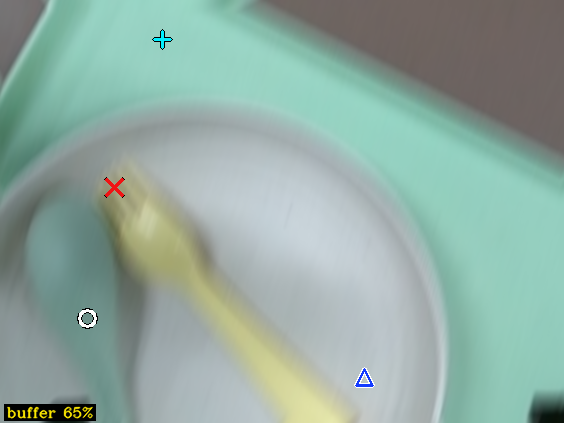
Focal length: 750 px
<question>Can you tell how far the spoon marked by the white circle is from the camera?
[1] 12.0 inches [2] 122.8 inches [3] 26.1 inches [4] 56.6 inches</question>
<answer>[1]</answer>
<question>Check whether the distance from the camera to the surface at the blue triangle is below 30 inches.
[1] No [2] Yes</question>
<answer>[2]</answer>
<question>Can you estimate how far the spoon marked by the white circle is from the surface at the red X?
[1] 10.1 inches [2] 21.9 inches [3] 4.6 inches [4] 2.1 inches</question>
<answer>[4]</answer>
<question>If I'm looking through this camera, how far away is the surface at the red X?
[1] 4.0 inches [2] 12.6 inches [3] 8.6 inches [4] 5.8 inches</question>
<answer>[2]</answer>
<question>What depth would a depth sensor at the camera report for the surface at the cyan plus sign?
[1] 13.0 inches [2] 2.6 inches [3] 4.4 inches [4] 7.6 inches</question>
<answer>[1]</answer>
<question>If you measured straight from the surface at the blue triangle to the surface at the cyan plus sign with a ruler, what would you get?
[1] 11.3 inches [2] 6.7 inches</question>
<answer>[2]</answer>
